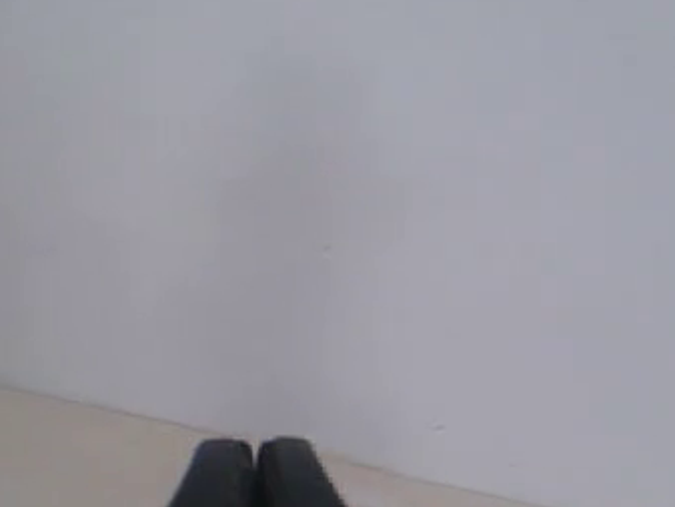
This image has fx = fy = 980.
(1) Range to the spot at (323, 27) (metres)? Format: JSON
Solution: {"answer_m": 0.669}
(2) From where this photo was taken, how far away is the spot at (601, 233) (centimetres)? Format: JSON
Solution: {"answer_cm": 66.2}
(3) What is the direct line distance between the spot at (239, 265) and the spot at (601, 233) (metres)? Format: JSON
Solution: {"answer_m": 0.260}
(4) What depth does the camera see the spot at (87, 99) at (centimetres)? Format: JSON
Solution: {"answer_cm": 73.8}
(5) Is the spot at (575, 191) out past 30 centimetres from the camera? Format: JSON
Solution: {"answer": true}
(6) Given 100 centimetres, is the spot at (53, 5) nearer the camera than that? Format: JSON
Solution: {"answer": true}
